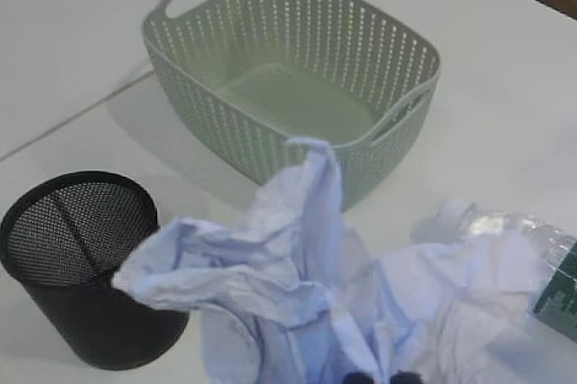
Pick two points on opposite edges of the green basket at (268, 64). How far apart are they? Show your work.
Actual span ≈ 22.5 cm
Edges: (157, 6), (409, 147)
Apparent span = √((409 - 157)² + (147 - 6)²) = 289 px
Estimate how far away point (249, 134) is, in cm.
42.6
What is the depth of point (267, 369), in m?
0.140
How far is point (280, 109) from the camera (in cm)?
54.1
